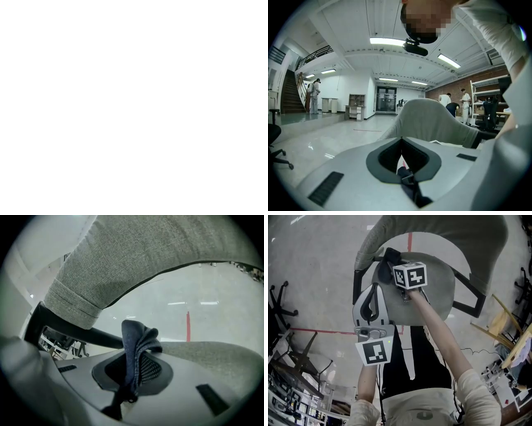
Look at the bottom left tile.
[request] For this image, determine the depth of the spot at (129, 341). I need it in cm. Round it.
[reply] 9 cm
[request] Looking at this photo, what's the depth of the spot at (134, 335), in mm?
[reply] 96 mm
